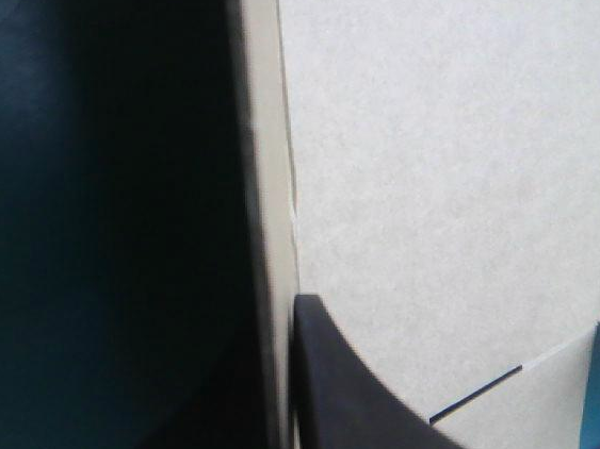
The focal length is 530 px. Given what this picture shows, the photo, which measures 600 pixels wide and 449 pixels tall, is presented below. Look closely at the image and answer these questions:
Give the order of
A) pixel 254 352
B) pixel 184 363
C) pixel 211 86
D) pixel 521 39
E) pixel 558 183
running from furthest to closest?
pixel 558 183 → pixel 521 39 → pixel 184 363 → pixel 211 86 → pixel 254 352

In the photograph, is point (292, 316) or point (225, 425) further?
point (292, 316)

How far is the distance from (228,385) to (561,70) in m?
0.189

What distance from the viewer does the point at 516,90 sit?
0.200 metres

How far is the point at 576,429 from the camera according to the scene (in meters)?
0.315

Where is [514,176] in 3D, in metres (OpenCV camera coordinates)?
(0.086, -0.020, 0.215)

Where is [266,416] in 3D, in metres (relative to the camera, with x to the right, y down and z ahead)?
(-0.005, 0.027, 0.075)

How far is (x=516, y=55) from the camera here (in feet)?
0.636

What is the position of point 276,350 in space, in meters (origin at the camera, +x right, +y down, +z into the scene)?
(-0.004, 0.022, 0.094)

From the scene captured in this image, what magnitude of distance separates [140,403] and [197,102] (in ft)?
0.293

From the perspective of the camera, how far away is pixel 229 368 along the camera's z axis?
8.8 centimetres

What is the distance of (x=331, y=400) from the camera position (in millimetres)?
78

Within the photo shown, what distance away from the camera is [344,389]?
8.1 centimetres

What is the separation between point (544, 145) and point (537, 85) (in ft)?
0.086

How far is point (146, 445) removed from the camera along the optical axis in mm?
67

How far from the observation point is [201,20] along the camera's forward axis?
0.128 meters

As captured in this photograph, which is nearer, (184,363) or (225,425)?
(225,425)

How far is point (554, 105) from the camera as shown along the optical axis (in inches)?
8.39

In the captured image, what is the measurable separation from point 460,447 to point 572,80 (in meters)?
0.192

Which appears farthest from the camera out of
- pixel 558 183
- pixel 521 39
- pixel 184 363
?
pixel 558 183

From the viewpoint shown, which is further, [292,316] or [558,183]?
[558,183]

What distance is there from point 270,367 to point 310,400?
0.038 feet

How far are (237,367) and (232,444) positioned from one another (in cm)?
2.1
